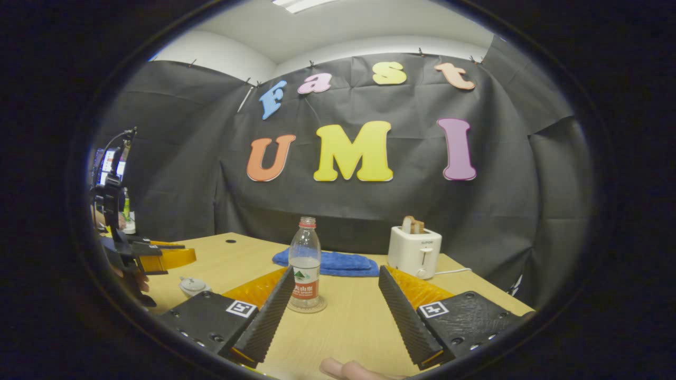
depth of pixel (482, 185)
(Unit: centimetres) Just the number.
52.6

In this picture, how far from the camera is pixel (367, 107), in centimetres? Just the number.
78.5

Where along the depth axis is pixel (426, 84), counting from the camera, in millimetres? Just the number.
680

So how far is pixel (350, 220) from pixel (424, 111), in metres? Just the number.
0.708

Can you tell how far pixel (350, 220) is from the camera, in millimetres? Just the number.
732

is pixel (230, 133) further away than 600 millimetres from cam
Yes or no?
yes

